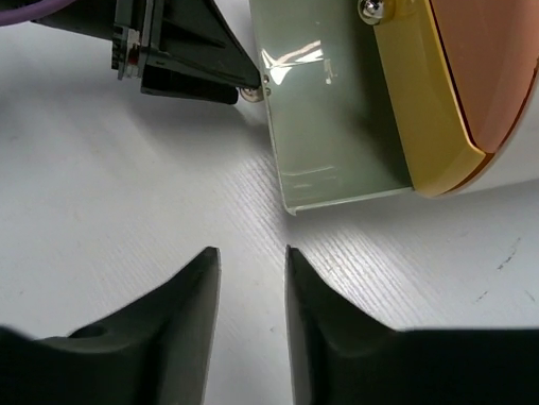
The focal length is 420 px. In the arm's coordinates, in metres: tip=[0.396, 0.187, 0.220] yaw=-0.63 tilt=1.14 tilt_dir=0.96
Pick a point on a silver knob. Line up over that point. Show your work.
Silver knob: pixel (377, 2)
Where the gripper would land: (271, 293)
Error right in the picture: about 0.065 m
Error up in the picture: about 0.157 m
Picture right, in the arm's axes = (cos(yaw), sin(yaw)) = (cos(-0.63), sin(-0.63)) = (0.808, -0.589)
Picture up, in the arm's axes = (-sin(yaw), cos(yaw)) = (0.589, 0.808)
Move = error right * picture right + error up * picture up = 0.065 * (0.808, -0.589) + 0.157 * (0.589, 0.808) = (0.145, 0.089) m
Goal = tip + move = (0.396, 0.187) + (0.145, 0.089) = (0.541, 0.276) m
Length of the move = sqrt(0.145^2 + 0.089^2) = 0.170 m
Already lined up (within 0.02 m)? 0.170 >= 0.02, so no
